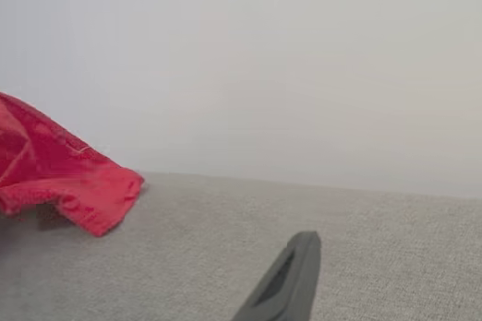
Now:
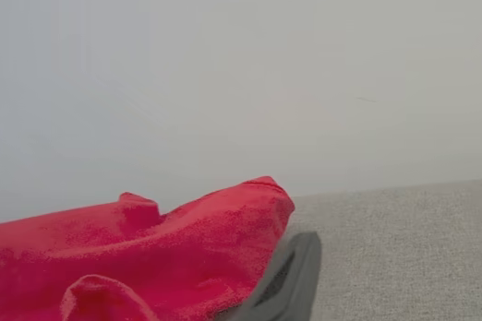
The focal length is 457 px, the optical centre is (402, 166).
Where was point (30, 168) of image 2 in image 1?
[237, 118]
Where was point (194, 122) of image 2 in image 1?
[398, 100]
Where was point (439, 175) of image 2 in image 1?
out of view
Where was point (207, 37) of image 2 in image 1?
[434, 13]
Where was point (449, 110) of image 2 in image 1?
out of view
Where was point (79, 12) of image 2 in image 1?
out of view
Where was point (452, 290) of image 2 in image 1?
out of view
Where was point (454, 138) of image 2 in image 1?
out of view
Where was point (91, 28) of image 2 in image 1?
out of view
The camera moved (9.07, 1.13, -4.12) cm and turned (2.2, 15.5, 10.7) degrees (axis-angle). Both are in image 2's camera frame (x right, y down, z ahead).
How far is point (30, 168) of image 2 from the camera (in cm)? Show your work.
Same point in image 1: (237, 118)
Lens distortion: too large to triangulate
Depth ~ 54.9 cm
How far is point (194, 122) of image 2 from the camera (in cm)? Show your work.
Same point in image 1: (398, 100)
Lens distortion: small
Corrected for the turn = (398, 100) rotated by (-2.2, -15.5, -10.7) degrees = (261, 129)
Shift in x = 261 - 194 = 67 px
Pixels from centre = 261 - 402 = -141 px
Depth = (focal length * move right - pixels from centre * move ahead) / shift = (457 * 9.07 - (-141) * (-4.12)) / 67 = (4144.99 - 580.92) / 67 = 3564.07 / 67 = 53.2 cm
